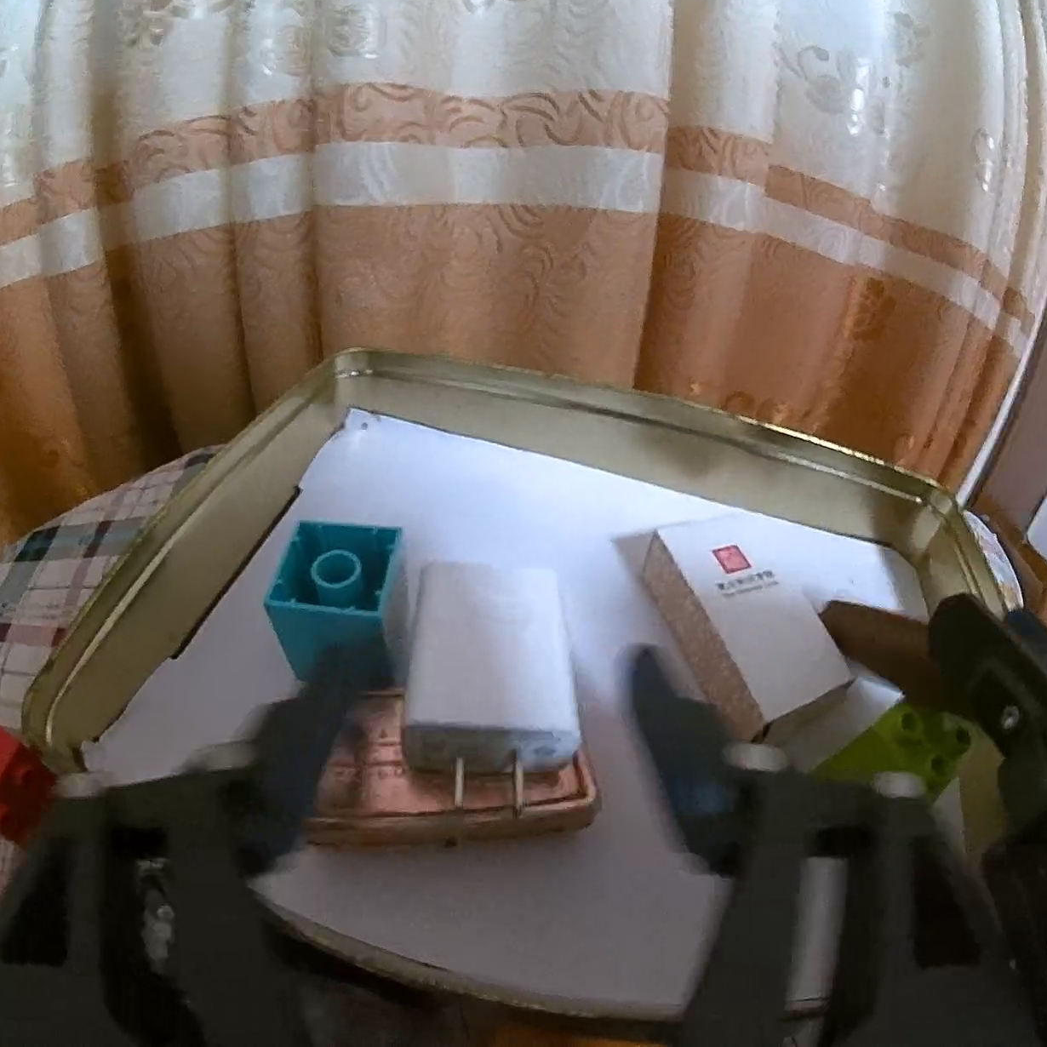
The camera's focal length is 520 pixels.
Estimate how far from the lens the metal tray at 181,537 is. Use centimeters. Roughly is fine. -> 15 cm
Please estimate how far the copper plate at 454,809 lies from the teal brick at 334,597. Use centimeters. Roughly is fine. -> 6 cm
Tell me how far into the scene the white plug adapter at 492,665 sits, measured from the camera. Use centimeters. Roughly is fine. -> 12 cm
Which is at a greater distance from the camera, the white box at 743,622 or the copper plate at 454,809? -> the white box
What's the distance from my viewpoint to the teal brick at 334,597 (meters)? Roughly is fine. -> 0.13 m
